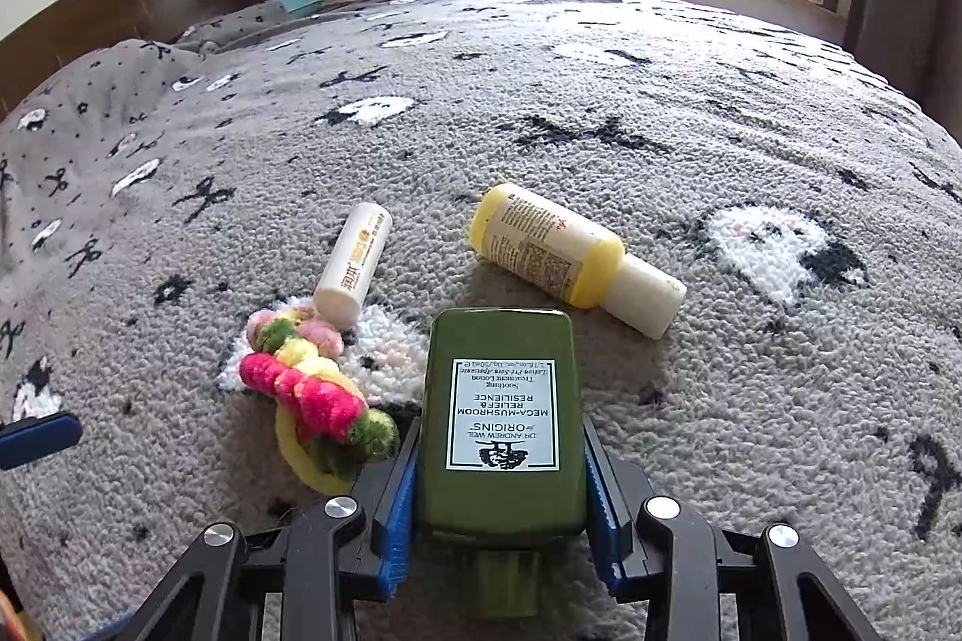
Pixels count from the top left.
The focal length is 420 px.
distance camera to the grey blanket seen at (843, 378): 12.2 centimetres.
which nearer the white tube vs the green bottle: The green bottle.
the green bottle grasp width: 3.8 centimetres.
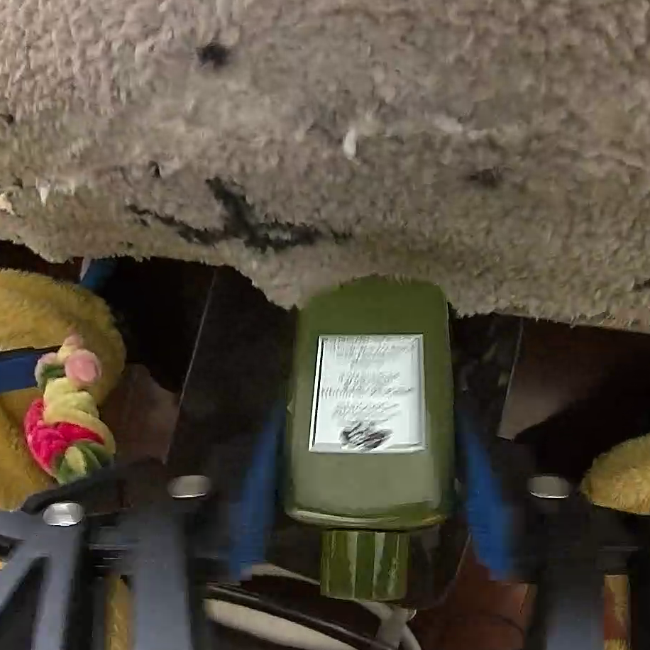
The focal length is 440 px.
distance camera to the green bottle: 9.3 centimetres.
